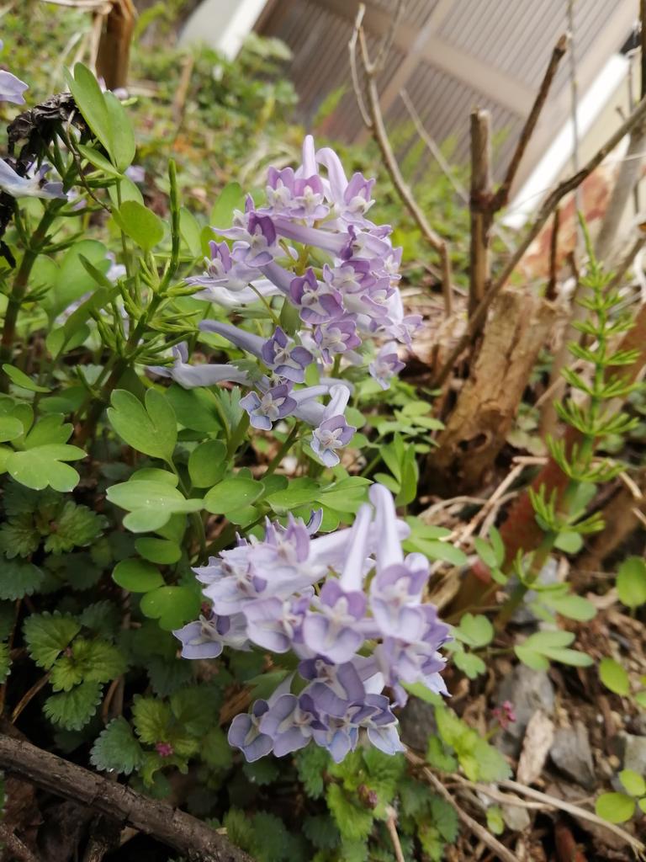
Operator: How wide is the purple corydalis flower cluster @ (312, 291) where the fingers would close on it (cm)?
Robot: 5.2
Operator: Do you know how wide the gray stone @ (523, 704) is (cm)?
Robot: 2.0
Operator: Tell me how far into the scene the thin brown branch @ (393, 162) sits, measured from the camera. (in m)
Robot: 0.303
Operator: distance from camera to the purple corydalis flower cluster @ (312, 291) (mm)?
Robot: 160
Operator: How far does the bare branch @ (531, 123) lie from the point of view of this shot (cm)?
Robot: 26.0
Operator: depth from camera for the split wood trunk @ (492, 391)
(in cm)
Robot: 27.3
